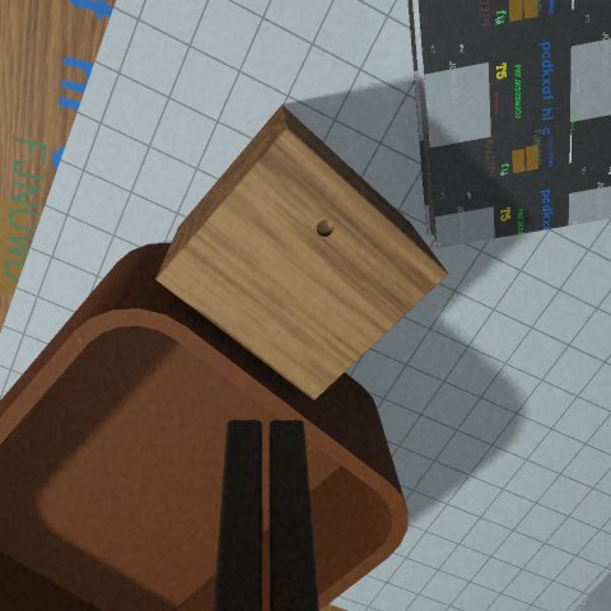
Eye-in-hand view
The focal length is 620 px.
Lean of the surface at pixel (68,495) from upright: 90 deg
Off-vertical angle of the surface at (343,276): 90 deg
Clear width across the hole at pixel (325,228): 0.007 metres
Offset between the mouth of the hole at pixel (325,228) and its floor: 0.005 metres
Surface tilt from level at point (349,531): 90 deg
